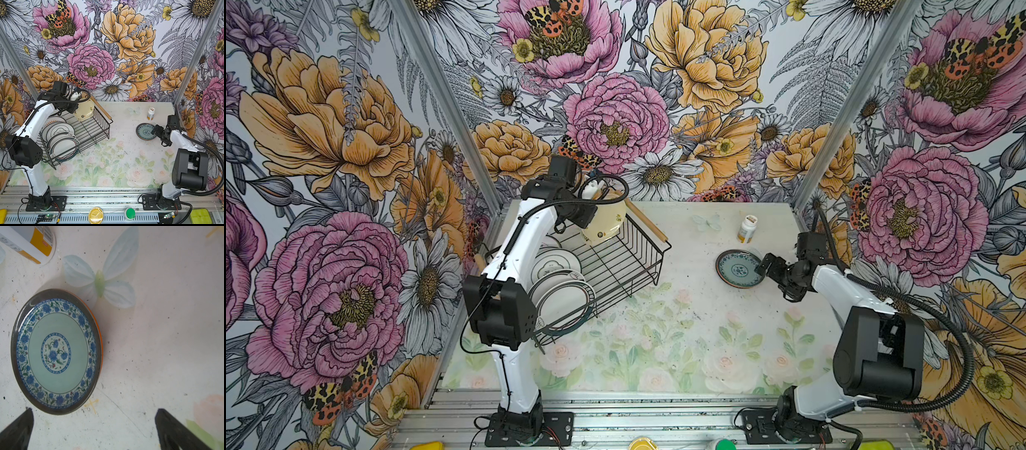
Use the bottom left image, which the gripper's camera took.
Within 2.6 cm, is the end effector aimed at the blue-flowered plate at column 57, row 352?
No
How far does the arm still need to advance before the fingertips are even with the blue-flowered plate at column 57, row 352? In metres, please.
About 0.092 m
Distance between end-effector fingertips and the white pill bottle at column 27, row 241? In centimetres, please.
About 19.1 cm
